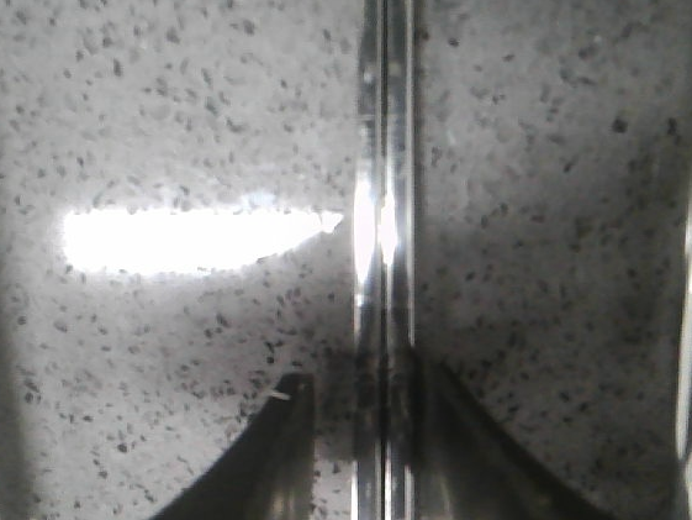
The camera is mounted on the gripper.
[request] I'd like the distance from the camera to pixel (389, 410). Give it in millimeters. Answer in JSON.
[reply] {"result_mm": 128}
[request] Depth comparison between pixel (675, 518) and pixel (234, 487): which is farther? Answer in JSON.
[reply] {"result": "pixel (675, 518)"}
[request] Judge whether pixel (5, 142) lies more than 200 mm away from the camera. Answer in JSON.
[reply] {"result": false}
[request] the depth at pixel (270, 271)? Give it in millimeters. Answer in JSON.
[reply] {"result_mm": 125}
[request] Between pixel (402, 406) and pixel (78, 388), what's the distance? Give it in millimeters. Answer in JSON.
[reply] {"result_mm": 71}
